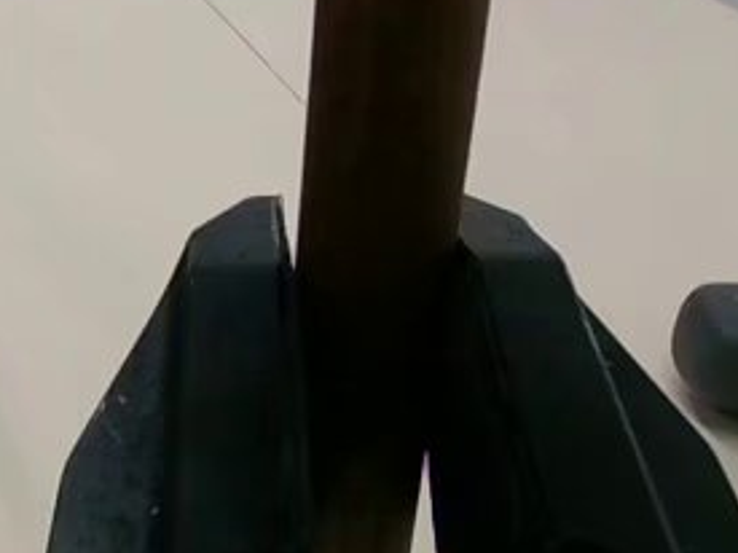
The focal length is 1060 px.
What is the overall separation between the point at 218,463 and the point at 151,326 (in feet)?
0.054

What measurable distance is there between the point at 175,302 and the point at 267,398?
0.52 inches

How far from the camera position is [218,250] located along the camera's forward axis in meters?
0.079

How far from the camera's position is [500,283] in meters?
0.078

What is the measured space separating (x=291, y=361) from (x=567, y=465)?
1.8 cm

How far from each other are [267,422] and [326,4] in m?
0.029

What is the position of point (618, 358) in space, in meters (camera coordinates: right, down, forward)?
(0.017, 0.005, 0.075)

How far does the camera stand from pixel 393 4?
70mm

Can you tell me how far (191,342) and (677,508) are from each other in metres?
0.031

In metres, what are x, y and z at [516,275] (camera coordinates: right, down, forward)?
(0.011, 0.000, 0.080)

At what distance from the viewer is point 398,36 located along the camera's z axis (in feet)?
0.234

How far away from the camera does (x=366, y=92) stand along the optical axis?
0.241 ft

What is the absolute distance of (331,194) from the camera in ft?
0.254

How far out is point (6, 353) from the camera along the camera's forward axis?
0.295 meters

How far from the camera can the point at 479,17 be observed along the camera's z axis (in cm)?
7.3

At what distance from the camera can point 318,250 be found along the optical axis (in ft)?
0.262

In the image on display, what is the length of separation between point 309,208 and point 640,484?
0.096ft

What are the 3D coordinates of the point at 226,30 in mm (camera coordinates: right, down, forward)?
(-75, -130, 547)
